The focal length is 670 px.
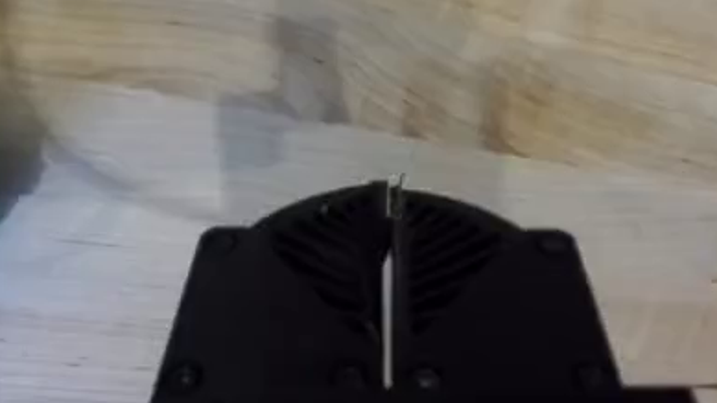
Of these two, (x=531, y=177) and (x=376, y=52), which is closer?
(x=376, y=52)

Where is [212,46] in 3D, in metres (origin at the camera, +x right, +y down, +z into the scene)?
(-0.050, -0.053, 0.229)

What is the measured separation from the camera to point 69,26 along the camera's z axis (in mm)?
218

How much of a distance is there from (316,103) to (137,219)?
78 millimetres

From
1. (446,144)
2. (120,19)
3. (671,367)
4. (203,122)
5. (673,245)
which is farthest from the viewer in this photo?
(671,367)

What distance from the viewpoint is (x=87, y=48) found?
0.727 ft

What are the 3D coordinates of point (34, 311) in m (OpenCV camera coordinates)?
(-0.120, 0.041, 0.259)

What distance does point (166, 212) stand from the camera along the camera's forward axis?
0.252m

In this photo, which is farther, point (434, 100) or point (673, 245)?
point (673, 245)

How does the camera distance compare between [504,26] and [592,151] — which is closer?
[504,26]

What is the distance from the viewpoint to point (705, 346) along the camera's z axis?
335 mm

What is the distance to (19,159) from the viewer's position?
233 mm

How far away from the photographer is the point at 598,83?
0.860 ft

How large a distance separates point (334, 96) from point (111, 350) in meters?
0.133

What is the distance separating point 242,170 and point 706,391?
26.5 centimetres

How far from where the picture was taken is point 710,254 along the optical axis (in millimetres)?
311

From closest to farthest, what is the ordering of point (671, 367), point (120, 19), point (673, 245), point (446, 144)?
point (120, 19) → point (446, 144) → point (673, 245) → point (671, 367)

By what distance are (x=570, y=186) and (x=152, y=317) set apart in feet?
0.579

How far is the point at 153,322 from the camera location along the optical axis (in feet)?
0.889

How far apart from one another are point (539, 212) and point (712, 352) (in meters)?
0.135

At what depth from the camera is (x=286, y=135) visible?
248 millimetres

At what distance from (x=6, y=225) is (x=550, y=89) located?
8.11 inches

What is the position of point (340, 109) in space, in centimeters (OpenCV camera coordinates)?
(-0.7, -3.4, 24.7)
